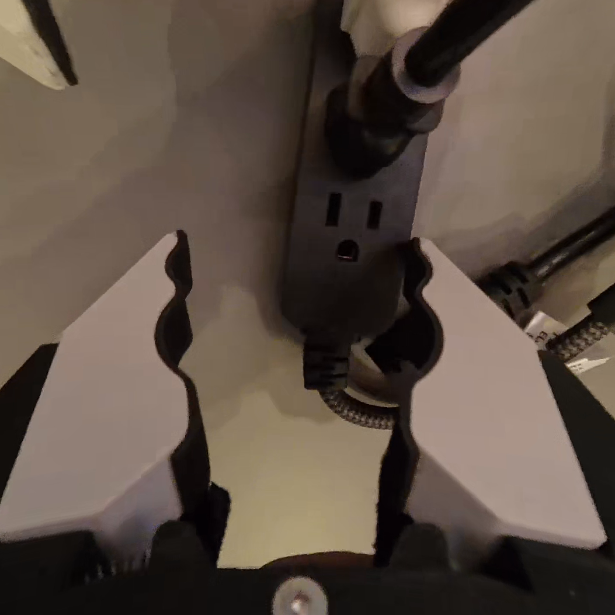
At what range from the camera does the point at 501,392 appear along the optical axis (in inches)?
3.27

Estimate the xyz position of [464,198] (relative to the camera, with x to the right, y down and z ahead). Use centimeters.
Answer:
(5.6, -4.0, 17.0)

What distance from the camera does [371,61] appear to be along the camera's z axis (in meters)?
0.10

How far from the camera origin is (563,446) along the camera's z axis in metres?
0.07

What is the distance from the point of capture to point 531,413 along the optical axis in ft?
0.26

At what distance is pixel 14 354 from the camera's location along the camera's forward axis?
185 millimetres

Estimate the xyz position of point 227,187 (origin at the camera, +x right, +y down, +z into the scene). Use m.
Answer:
(-0.030, -0.044, 0.169)

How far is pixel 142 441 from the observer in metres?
0.07

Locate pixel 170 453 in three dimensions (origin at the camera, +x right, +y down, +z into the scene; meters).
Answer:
(-0.020, 0.021, 0.070)

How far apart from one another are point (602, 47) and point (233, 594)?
0.19m

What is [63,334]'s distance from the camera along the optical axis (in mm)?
92

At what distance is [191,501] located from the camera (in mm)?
77

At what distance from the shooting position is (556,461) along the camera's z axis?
0.07 meters
